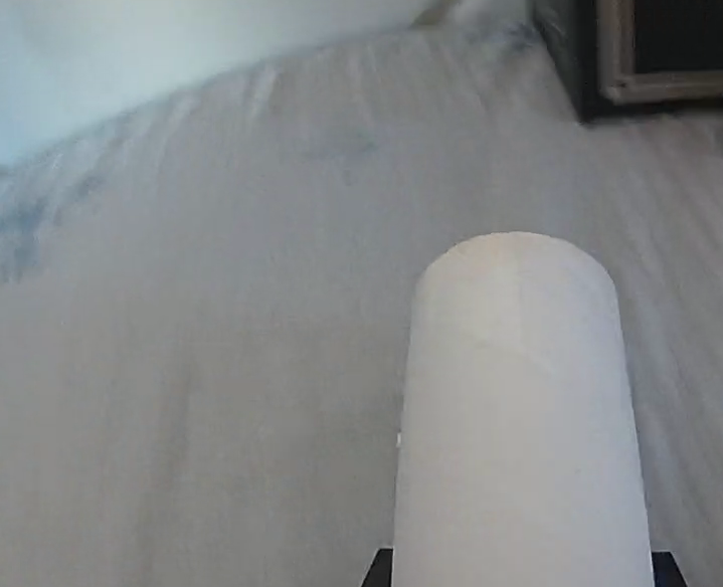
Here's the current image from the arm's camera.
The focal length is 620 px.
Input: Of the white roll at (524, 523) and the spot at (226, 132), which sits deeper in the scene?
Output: spot at (226, 132)
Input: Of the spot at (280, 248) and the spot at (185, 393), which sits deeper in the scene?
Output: spot at (280, 248)
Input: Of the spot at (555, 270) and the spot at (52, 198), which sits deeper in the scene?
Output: spot at (52, 198)
